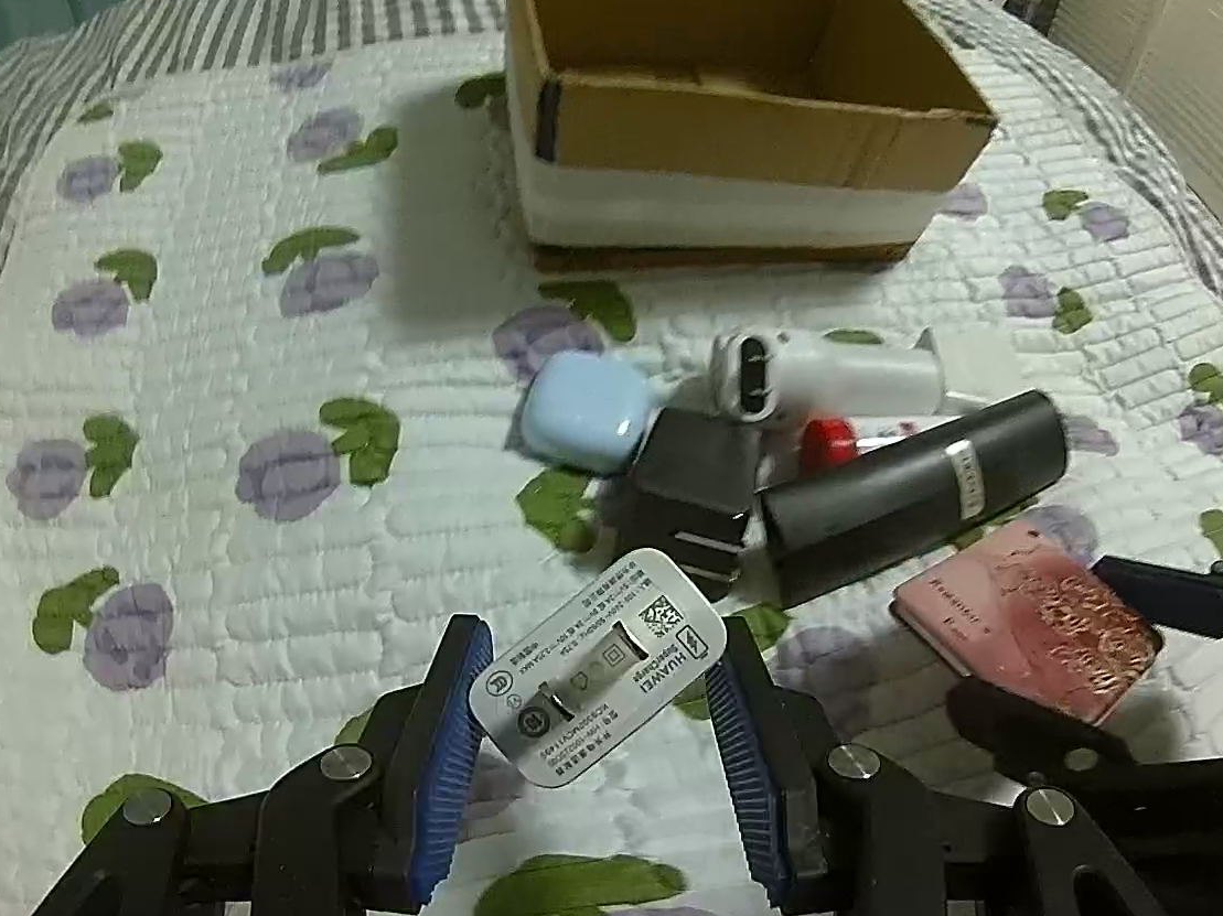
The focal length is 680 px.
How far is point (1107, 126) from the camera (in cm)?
38.5
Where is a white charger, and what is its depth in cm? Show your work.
Location: (596, 680)
Opposite edges: (499, 750), (697, 588)
Size in the image = √((697 − 499)² + (750 − 588)²) = 256 px
Physical size ≈ 3.8 cm
Distance from the camera = focal length × physical size / size in the image = 680 × 3.8 / 256 = 10.1 cm
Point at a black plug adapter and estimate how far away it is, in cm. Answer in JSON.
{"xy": [695, 482], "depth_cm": 21.5}
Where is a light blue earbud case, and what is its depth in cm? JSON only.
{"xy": [585, 416], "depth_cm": 25.9}
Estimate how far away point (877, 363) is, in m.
0.262
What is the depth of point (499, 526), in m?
0.237
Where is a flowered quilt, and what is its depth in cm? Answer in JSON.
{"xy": [237, 372], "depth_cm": 27.2}
